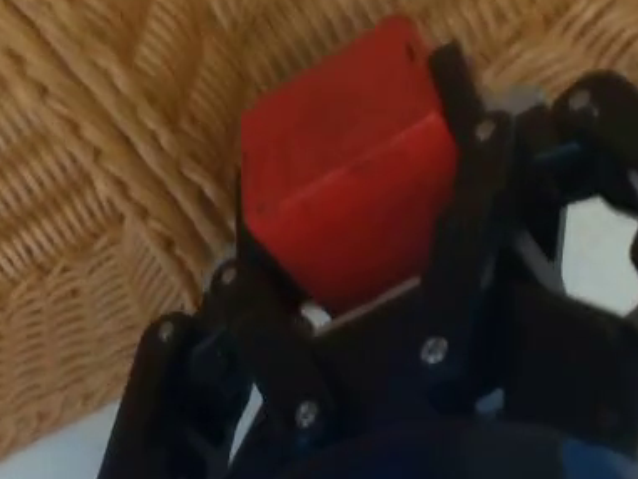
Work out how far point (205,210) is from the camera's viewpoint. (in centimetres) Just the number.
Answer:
32.6
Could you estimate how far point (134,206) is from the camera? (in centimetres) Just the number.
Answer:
32.5
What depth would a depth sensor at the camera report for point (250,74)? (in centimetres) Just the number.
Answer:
35.7
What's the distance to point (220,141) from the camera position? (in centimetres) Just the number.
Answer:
33.5
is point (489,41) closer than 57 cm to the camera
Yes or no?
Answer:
yes
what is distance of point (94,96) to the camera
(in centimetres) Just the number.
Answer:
30.7
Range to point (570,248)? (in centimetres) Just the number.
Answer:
41.4
